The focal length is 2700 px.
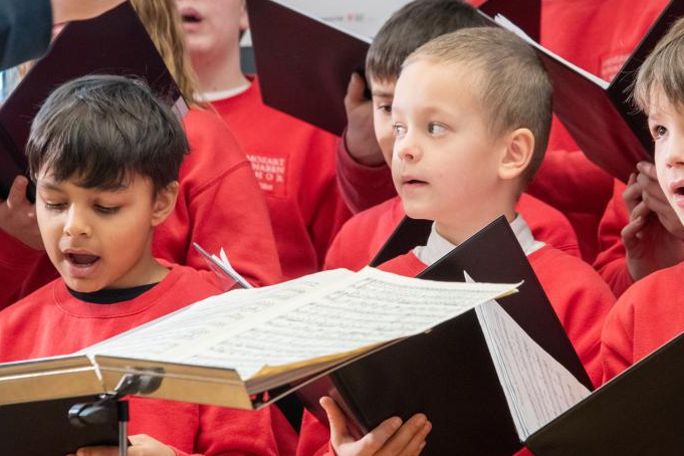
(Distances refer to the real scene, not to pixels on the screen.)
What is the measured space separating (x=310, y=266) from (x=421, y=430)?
2.31 metres

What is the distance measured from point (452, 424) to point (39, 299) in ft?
3.87

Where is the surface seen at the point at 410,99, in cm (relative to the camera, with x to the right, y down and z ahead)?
(11, -21, 433)

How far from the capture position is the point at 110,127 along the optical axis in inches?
170

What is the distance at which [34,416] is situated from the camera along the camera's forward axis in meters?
3.51

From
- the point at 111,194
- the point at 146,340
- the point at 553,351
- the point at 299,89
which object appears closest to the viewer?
the point at 146,340

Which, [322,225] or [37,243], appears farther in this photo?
[322,225]

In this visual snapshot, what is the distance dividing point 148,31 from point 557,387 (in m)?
2.24

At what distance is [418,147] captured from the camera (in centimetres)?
426

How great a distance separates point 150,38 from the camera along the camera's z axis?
4799 millimetres

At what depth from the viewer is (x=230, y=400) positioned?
2.43 metres

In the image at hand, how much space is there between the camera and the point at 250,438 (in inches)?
163

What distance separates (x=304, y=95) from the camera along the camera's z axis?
17.9 ft

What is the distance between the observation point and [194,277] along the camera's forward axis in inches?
173

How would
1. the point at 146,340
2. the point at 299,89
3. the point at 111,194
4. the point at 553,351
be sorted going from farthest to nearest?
1. the point at 299,89
2. the point at 111,194
3. the point at 553,351
4. the point at 146,340

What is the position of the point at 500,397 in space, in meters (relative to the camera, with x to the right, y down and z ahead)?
(0.20, 0.21, 3.40)

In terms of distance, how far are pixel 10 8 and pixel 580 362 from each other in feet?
2.97

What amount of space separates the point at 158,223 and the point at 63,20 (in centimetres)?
139

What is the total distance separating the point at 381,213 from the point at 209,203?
319mm

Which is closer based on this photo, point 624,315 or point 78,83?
point 624,315

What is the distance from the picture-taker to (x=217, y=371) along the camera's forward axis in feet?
7.84

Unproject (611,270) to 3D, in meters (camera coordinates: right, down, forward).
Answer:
(0.47, 0.07, 4.71)

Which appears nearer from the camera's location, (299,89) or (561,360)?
(561,360)
